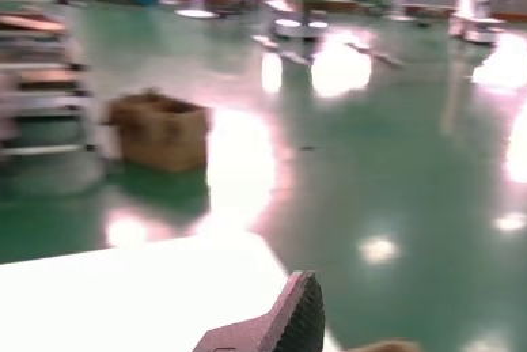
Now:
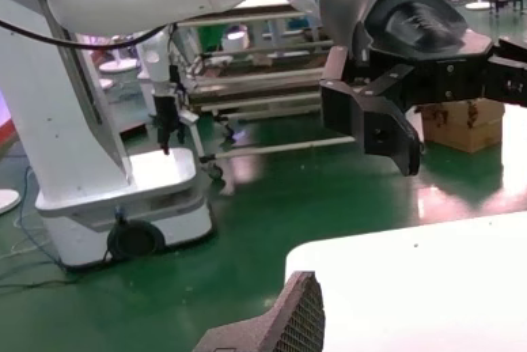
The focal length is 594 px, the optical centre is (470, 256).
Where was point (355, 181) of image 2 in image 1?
[27, 203]
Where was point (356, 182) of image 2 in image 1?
[28, 205]
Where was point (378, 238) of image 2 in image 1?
[3, 274]
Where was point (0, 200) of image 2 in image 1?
out of view
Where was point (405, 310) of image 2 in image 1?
out of view
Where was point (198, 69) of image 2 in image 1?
out of view
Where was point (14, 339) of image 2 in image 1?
out of view
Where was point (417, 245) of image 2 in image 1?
[56, 280]
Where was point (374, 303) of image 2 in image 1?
out of view
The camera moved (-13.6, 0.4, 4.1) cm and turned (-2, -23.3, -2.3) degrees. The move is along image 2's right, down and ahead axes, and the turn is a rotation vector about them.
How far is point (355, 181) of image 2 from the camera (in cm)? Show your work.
In image 1: (27, 203)
Lens distortion: too large to triangulate
Depth ≈ 260.2 cm
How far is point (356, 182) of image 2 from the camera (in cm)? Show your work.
In image 1: (28, 205)
Lens distortion: too large to triangulate
Depth ≈ 258.5 cm
